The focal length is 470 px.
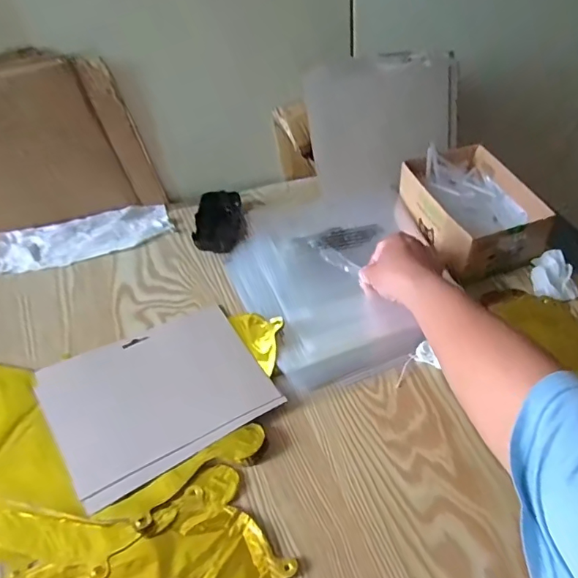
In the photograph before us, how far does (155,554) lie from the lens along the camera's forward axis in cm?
38.1

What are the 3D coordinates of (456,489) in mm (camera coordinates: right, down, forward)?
(152, 182, 383)

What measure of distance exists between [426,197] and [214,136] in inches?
12.78

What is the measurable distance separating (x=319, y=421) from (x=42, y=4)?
555 mm

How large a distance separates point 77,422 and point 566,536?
439 mm

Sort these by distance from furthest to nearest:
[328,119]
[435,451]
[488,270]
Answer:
1. [328,119]
2. [488,270]
3. [435,451]

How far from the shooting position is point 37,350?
567 millimetres

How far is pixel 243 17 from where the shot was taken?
2.322ft

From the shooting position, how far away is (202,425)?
475mm

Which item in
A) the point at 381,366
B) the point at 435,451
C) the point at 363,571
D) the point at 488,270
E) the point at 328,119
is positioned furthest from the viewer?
the point at 328,119

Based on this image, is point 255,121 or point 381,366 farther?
point 255,121

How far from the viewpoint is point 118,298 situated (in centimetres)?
61.9

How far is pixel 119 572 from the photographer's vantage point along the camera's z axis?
375 mm

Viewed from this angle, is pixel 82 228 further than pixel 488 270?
Yes

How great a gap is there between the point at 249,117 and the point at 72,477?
1.743 feet

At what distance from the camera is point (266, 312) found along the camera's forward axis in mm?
565

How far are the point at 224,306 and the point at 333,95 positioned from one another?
12.72 inches

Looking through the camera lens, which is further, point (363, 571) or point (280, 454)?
point (280, 454)

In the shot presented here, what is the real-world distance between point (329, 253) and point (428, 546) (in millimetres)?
369

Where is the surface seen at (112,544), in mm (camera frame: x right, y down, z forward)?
(-143, 214, 391)

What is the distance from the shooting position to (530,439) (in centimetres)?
26.4

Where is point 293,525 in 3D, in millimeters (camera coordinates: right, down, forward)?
(4, 205, 383)

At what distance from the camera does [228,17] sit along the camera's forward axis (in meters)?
0.708
